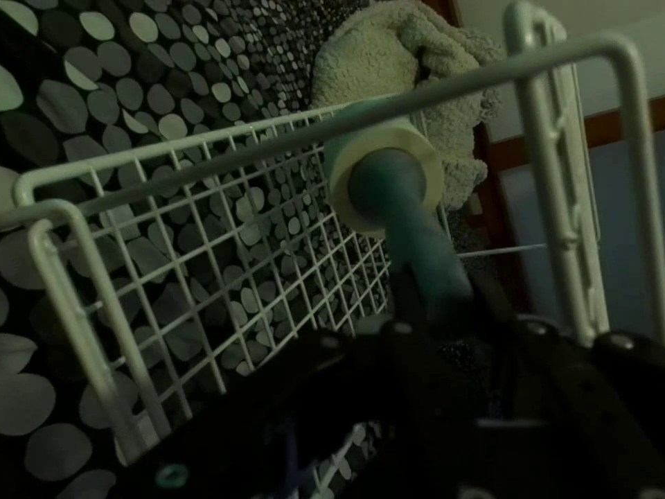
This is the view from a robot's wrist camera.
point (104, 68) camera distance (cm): 44.8
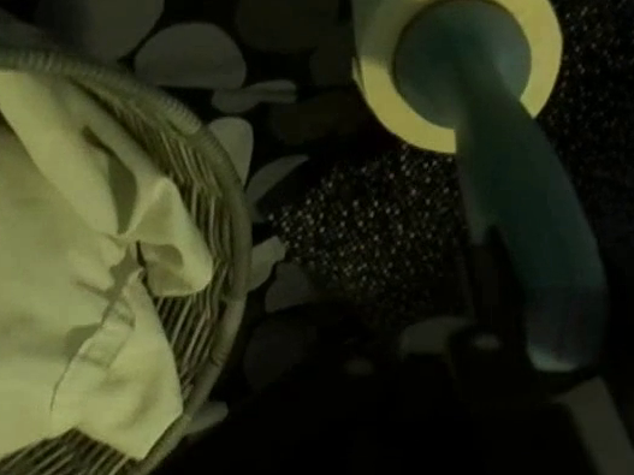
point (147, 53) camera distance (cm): 63.2
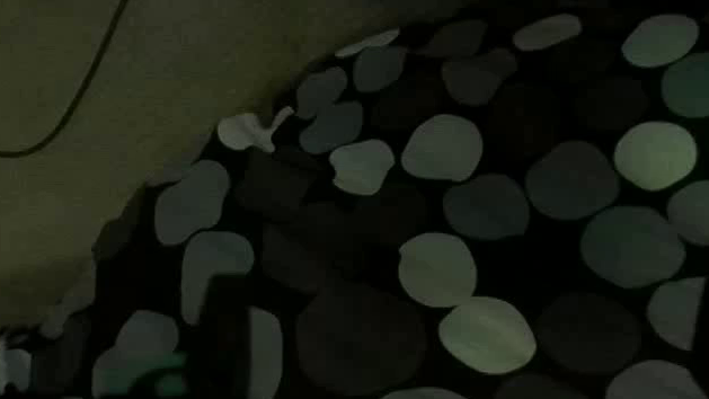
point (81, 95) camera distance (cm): 133.1
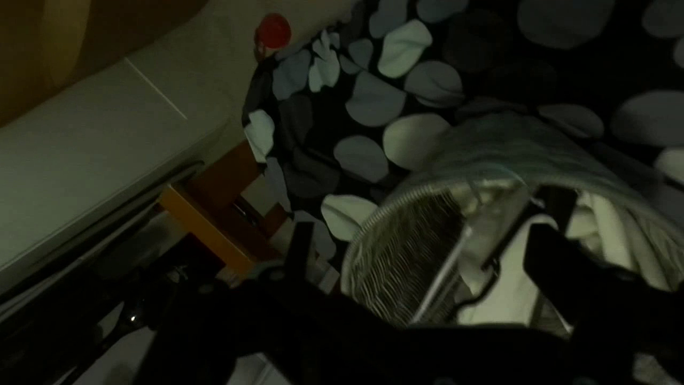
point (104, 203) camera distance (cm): 140.8
